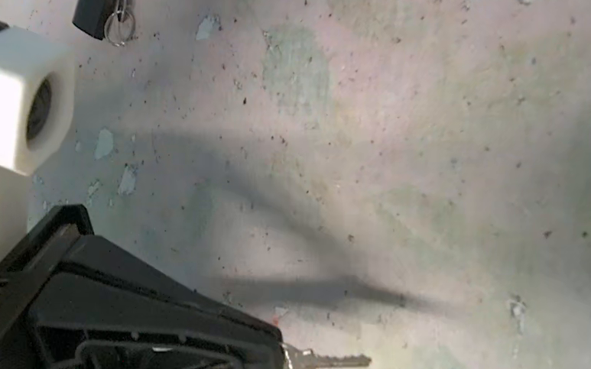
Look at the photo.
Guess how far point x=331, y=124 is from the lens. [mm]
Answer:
213
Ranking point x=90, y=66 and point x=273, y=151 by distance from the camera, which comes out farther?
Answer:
point x=90, y=66
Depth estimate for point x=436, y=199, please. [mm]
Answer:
186
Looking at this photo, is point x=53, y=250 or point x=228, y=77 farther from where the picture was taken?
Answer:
point x=228, y=77
